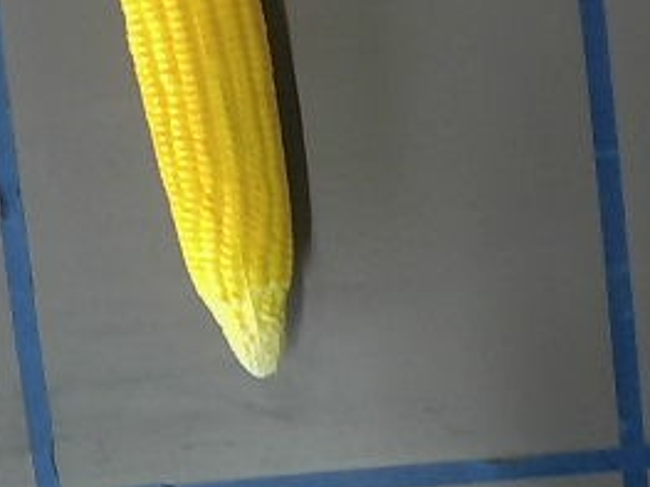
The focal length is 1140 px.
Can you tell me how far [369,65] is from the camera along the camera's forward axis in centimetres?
45.6

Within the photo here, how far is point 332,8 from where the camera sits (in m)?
0.46

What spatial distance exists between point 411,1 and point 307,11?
0.04m

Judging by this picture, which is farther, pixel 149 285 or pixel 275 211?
pixel 149 285

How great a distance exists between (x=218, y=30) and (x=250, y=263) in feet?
0.28

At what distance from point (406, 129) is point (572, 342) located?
108 mm

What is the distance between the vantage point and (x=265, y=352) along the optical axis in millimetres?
441

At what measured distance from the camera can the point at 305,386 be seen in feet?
1.53

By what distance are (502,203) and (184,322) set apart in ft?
0.45

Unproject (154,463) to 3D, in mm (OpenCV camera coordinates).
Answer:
(-70, 91, 474)

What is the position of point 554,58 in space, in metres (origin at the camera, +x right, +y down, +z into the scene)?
(0.090, -0.073, 0.447)

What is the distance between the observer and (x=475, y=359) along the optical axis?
17.98 inches

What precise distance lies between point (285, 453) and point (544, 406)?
0.11 meters

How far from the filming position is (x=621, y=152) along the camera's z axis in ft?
1.46

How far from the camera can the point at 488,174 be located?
1.485ft

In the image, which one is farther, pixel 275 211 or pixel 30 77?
pixel 30 77

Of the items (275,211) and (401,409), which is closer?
(275,211)

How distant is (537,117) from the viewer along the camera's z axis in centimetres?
44.9

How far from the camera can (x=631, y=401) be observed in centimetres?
45.0

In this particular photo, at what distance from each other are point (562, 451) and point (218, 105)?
0.19 metres

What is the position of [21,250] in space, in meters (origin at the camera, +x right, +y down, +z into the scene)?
(-0.124, 0.003, 0.475)
